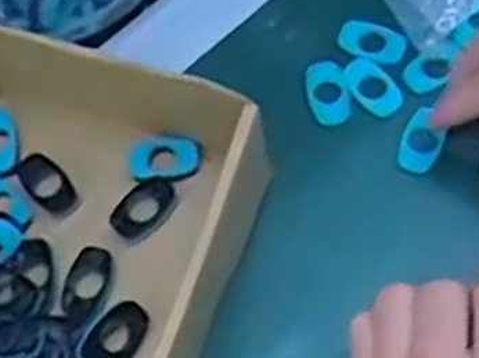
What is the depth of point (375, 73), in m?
0.467
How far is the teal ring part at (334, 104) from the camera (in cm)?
47.1
